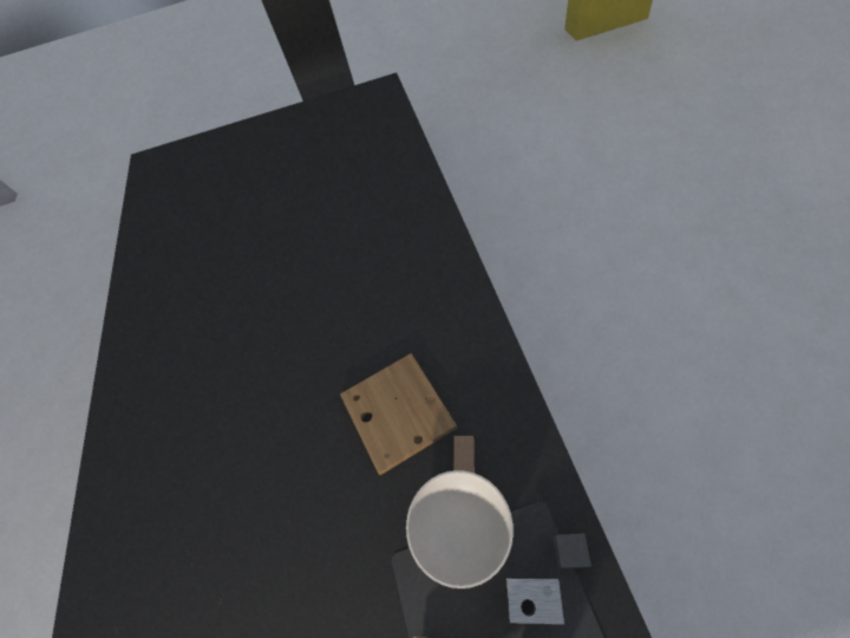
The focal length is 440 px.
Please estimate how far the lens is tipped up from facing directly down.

32 deg

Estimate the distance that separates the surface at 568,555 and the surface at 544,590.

5.5 cm

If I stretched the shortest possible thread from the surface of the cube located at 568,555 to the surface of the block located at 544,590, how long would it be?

1.5 cm

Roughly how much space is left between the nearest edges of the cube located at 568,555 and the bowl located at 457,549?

6.2 cm

